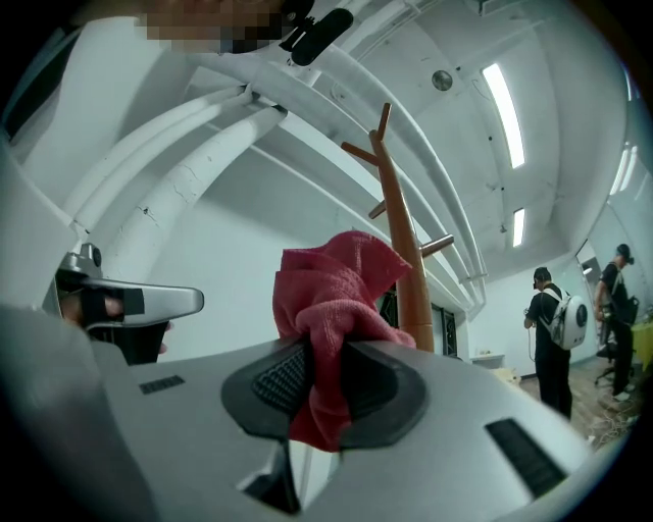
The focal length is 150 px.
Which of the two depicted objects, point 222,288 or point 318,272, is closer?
point 318,272

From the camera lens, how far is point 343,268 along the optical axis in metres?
0.105

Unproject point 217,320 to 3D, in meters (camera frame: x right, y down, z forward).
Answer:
(-0.330, 0.182, 0.393)

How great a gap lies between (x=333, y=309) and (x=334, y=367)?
1.44 inches

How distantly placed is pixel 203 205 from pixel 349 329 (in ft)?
2.063

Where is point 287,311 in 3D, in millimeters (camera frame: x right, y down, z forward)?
(-30, 38, 111)

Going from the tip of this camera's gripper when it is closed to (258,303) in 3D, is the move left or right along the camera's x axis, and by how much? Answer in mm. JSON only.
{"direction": "left", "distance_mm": 215}

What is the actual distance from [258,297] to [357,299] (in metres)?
0.460

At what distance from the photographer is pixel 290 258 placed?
0.117m

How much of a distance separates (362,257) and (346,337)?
56mm

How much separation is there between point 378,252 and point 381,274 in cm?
1.7

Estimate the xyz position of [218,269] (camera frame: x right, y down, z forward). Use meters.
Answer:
(-0.345, 0.029, 0.434)

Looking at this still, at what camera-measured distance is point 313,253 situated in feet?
0.369

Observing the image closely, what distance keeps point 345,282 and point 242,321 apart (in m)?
0.462

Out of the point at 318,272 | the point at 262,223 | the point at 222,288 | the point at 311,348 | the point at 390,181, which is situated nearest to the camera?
the point at 311,348

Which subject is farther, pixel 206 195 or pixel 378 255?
pixel 206 195

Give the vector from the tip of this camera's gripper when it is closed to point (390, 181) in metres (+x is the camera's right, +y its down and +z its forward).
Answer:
(0.107, -0.177, 0.110)

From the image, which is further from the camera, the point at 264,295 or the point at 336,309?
the point at 264,295

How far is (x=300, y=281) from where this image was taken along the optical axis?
110 millimetres

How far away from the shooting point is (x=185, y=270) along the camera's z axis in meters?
0.381

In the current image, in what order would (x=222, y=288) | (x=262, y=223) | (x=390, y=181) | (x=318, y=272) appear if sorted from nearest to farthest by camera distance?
(x=318, y=272)
(x=390, y=181)
(x=222, y=288)
(x=262, y=223)

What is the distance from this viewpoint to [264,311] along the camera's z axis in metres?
0.474

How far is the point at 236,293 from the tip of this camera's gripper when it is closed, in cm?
43.9

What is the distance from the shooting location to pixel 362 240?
0.110 metres

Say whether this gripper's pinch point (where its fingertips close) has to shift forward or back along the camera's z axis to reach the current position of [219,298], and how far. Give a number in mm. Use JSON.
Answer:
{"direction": "forward", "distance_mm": 305}

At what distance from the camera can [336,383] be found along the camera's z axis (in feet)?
0.274

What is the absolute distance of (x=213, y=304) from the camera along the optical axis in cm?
39.8
